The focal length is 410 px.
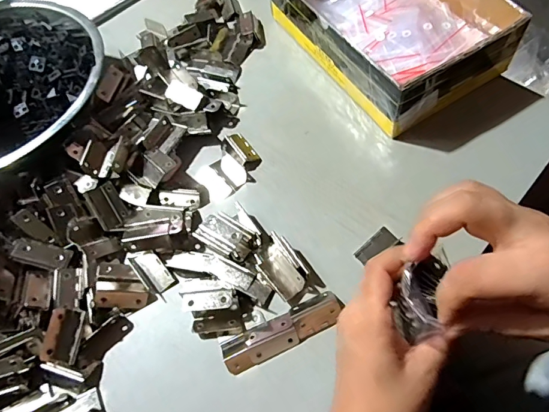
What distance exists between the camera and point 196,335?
1.153 feet

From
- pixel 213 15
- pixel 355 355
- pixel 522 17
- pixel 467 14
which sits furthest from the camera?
pixel 213 15

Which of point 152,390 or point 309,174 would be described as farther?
point 309,174

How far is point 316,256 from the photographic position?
377mm

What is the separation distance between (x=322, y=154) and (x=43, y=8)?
0.365 metres

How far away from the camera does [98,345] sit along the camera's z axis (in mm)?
358

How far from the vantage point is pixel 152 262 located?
38.8cm

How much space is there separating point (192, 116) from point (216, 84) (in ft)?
0.186

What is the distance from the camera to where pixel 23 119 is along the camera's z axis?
401 millimetres

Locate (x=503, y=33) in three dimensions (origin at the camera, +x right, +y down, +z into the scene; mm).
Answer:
(226, -170, 381)

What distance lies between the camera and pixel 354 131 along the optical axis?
0.436 meters

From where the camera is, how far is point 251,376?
33.3 cm

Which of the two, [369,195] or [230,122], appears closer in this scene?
[369,195]

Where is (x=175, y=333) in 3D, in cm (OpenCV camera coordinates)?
(-8.0, 10.5, 35.4)

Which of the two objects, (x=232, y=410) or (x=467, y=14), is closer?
(x=232, y=410)

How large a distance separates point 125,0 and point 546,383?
0.701 metres

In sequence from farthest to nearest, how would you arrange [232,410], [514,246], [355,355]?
1. [232,410]
2. [355,355]
3. [514,246]

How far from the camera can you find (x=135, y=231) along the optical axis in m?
0.381

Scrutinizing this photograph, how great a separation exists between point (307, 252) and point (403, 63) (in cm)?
23.1

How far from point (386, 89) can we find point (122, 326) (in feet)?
1.042

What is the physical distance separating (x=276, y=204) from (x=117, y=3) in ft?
1.300

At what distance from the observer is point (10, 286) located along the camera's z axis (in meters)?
0.353

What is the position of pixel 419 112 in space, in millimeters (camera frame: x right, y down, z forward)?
(148, -96, 406)
